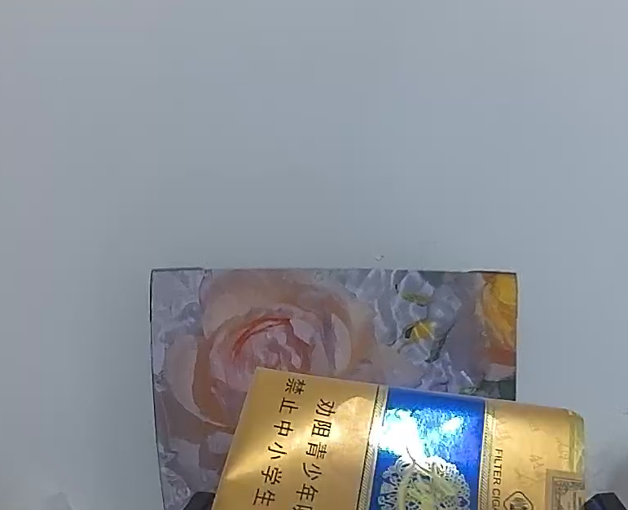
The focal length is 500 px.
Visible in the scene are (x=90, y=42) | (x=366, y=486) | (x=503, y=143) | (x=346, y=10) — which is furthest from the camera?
(x=503, y=143)

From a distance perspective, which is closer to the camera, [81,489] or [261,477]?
[261,477]

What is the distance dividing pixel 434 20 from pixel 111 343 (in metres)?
0.393

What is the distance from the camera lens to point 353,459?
0.103 metres

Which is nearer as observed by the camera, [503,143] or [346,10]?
[346,10]

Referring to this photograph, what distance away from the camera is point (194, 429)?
0.359 metres

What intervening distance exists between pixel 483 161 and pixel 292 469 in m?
0.394

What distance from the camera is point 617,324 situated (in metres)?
0.487

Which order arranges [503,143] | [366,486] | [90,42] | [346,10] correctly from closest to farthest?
1. [366,486]
2. [90,42]
3. [346,10]
4. [503,143]

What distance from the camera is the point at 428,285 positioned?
1.286 feet

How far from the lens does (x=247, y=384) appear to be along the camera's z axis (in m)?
0.367

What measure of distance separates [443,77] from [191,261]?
26.6cm

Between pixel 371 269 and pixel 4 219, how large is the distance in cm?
31.4

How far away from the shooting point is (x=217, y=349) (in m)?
0.369

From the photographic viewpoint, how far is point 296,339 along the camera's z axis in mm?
376

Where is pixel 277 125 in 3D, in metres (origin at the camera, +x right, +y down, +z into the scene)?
(-0.032, -0.106, 0.402)

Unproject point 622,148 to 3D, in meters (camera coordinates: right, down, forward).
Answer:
(0.322, -0.131, 0.461)

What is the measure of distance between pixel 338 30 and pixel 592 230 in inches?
12.64

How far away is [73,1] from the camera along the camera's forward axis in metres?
0.358

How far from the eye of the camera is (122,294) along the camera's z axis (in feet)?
1.295

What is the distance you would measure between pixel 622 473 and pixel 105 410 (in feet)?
2.045

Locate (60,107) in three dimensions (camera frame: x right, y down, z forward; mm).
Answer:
(-212, -131, 368)
